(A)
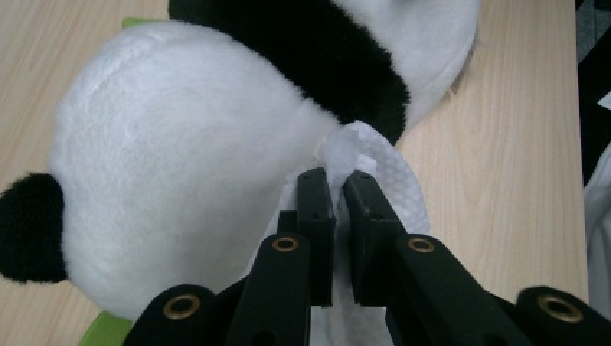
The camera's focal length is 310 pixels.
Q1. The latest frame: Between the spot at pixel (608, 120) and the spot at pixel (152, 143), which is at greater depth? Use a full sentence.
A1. Depth comparison of the spot at pixel (608, 120) and the spot at pixel (152, 143): the farther is the spot at pixel (608, 120).

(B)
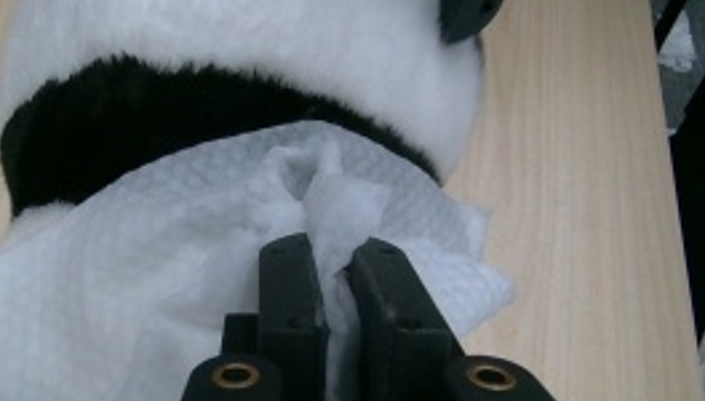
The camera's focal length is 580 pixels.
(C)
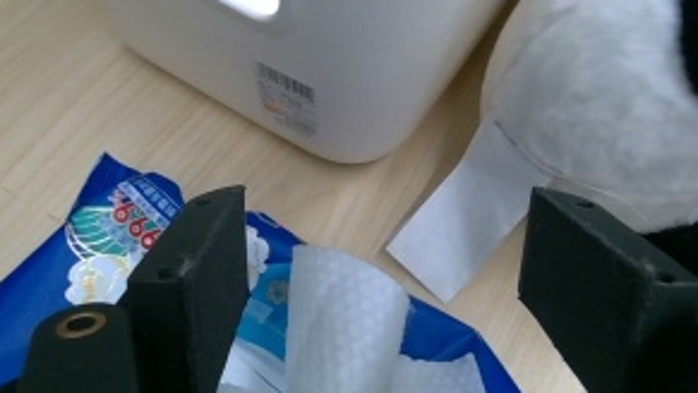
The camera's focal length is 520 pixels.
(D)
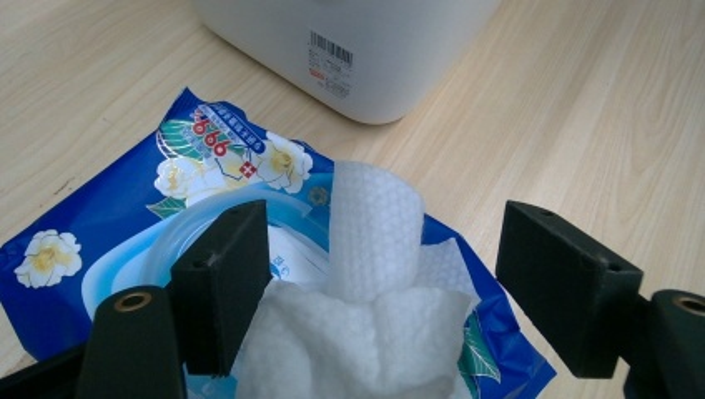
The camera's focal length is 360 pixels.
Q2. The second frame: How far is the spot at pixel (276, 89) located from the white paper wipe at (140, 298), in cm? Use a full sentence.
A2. The spot at pixel (276, 89) and the white paper wipe at (140, 298) sit about 4.9 cm from each other.

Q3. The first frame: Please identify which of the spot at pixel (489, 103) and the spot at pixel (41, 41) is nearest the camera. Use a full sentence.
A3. Weighing the spot at pixel (489, 103) against the spot at pixel (41, 41) for camera distance, the nearer is the spot at pixel (489, 103).

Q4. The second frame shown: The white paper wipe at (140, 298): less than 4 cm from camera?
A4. No.

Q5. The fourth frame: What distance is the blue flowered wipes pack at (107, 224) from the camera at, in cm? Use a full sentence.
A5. Along the camera's viewing axis, the blue flowered wipes pack at (107, 224) is 13.1 cm out.

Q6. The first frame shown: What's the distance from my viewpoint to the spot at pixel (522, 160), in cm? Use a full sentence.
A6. The camera sees the spot at pixel (522, 160) at a depth of 21.0 cm.

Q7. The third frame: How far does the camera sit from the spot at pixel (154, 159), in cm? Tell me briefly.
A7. The depth of the spot at pixel (154, 159) is 24.0 cm.

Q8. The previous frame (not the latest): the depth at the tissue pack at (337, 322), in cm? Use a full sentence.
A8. Seen from the camera, the tissue pack at (337, 322) lies at a depth of 13.2 cm.

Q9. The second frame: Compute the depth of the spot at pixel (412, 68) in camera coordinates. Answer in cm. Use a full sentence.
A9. The z-distance from the camera to the spot at pixel (412, 68) is 14.3 cm.

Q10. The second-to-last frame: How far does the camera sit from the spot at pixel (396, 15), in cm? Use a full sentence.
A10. From the lens, the spot at pixel (396, 15) is about 15.5 cm away.

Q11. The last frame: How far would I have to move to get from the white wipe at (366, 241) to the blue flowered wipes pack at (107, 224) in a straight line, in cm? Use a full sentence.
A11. A string stretched from the white wipe at (366, 241) to the blue flowered wipes pack at (107, 224) would measure 9.5 cm.

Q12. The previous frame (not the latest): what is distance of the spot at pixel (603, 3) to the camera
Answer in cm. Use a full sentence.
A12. The distance from the camera to the spot at pixel (603, 3) is 14.7 cm.

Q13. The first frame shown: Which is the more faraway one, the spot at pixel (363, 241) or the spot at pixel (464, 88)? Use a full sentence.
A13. Comparing how far the spot at pixel (363, 241) and the spot at pixel (464, 88) are from the camera, the farther is the spot at pixel (464, 88).

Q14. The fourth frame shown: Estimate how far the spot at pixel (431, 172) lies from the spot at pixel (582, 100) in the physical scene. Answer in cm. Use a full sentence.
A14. The distance separating the spot at pixel (582, 100) and the spot at pixel (431, 172) is roughly 13.7 cm.

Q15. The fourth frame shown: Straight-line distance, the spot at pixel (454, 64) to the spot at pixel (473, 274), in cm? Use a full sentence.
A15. The real-world distance between the spot at pixel (454, 64) and the spot at pixel (473, 274) is approximately 17.3 cm.

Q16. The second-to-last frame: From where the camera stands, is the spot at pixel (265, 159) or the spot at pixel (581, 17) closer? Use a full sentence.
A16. Comparing how far the spot at pixel (265, 159) and the spot at pixel (581, 17) are from the camera, the nearer is the spot at pixel (581, 17).

